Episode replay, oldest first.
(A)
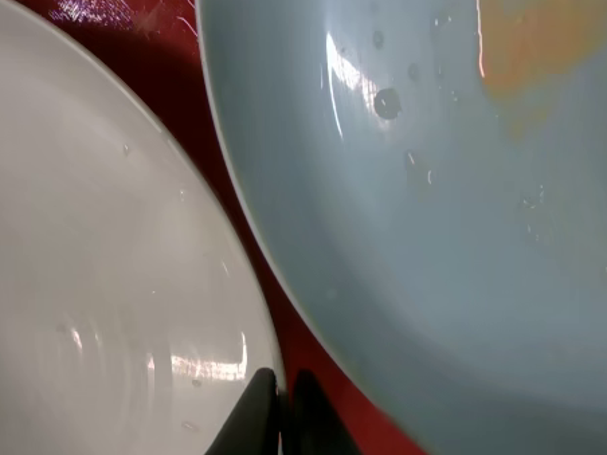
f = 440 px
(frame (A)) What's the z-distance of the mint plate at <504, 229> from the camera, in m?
Depth: 0.084 meters.

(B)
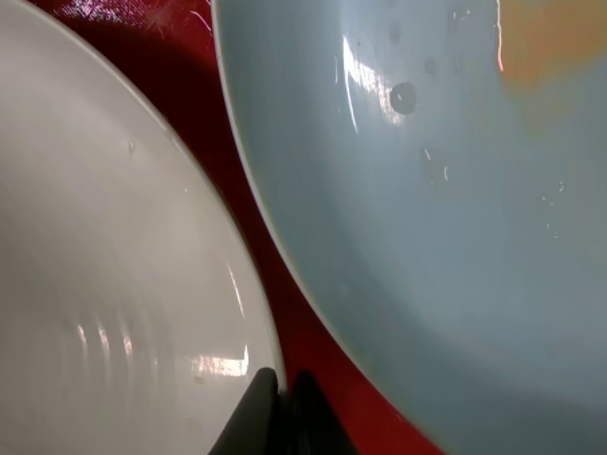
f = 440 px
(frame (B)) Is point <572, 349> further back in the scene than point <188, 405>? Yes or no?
no

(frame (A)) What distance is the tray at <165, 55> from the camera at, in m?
That's 0.093 meters.

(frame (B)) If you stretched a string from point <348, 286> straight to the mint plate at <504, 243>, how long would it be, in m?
It comes to 0.030 meters.

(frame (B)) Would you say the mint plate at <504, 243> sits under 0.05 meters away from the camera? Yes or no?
no

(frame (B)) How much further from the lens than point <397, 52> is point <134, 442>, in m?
By about 0.036 meters.

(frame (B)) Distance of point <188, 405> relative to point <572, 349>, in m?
My estimate is 0.087 meters.

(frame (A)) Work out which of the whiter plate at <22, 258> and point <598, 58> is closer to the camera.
That would be point <598, 58>.

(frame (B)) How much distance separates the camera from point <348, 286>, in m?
It's 0.089 meters away.

